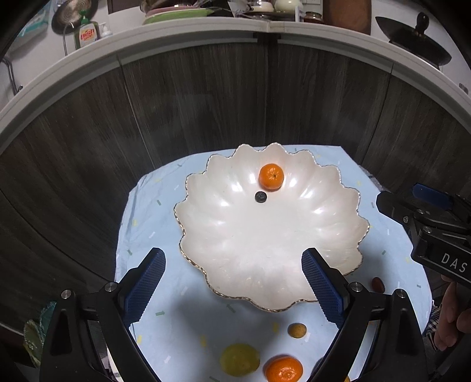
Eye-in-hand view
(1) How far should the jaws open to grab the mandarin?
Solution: About 4.7 cm
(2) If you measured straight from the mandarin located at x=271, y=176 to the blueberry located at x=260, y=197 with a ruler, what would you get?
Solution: About 4.1 cm
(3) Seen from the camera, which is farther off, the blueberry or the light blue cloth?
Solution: The blueberry
